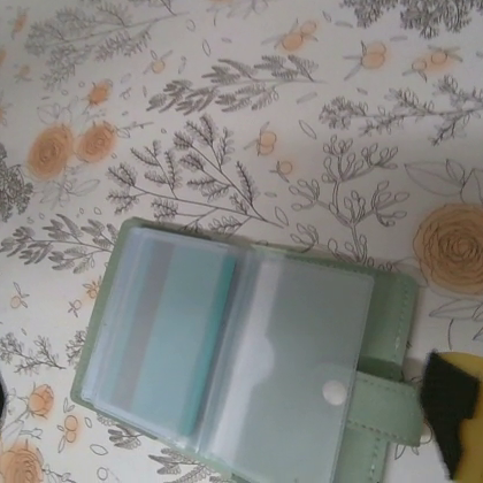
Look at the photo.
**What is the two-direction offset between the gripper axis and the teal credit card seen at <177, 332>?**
left by 1.5cm / down by 7.8cm

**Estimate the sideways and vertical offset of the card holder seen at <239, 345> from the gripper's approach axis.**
right by 1.4cm / down by 7.4cm

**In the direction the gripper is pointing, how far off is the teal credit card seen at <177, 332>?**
10.4cm

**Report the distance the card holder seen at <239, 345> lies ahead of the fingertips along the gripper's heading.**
9.1cm

